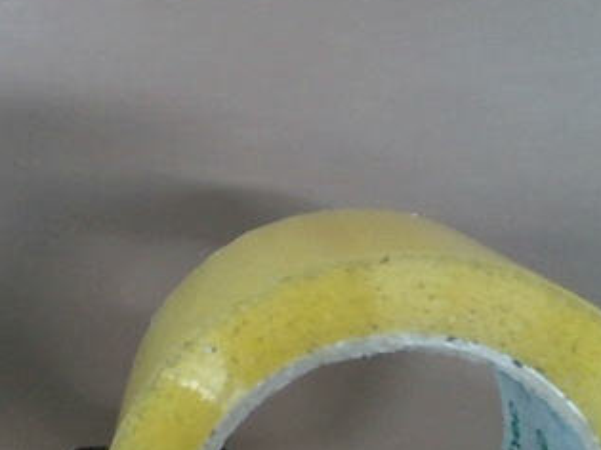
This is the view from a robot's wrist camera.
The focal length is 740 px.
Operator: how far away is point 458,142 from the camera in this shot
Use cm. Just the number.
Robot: 26.8
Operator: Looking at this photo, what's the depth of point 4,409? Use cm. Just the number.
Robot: 28.5
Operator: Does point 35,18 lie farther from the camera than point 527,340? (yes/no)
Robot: Yes
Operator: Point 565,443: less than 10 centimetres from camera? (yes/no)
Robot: No
